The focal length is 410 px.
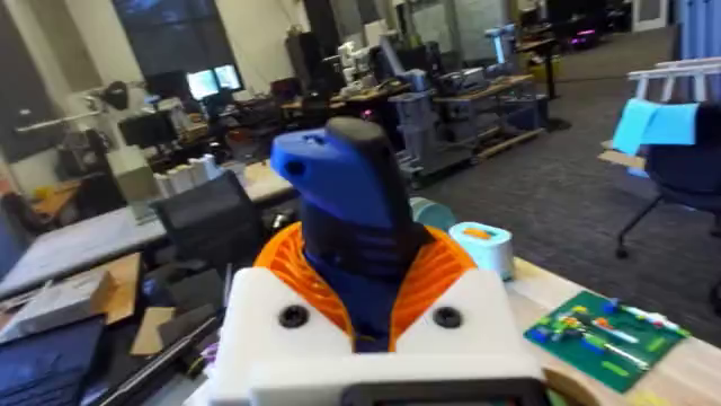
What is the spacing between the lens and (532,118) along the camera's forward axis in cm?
407.3

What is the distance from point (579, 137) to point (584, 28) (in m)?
2.118

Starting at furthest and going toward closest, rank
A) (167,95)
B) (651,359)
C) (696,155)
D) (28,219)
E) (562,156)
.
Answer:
(167,95), (562,156), (28,219), (696,155), (651,359)

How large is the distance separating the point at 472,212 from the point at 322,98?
253.7 cm

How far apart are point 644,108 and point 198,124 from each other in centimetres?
431.2

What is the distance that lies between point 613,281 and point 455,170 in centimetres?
189.4

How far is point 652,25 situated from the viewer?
4.876 metres

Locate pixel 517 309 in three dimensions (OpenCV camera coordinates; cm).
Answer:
(25.6, 18.9, 69.4)

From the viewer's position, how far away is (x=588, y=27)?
501.7 cm

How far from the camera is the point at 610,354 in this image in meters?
0.577

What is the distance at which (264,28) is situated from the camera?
17.294ft

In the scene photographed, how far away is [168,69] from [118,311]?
4.349 metres

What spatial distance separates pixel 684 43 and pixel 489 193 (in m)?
1.615

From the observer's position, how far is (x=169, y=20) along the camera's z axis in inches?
191.28

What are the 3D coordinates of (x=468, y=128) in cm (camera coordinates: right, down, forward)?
(102.4, -69.1, 411.3)

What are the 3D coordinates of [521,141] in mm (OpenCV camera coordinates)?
(1503, -539, 3982)

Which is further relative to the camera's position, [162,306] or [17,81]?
[17,81]

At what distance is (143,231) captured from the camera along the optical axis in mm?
2216

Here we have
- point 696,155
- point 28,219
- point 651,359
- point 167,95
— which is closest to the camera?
point 651,359

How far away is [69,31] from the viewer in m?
4.434

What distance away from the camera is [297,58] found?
5.227 meters

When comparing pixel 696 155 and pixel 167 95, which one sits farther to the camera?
pixel 167 95

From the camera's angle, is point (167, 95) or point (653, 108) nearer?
point (653, 108)
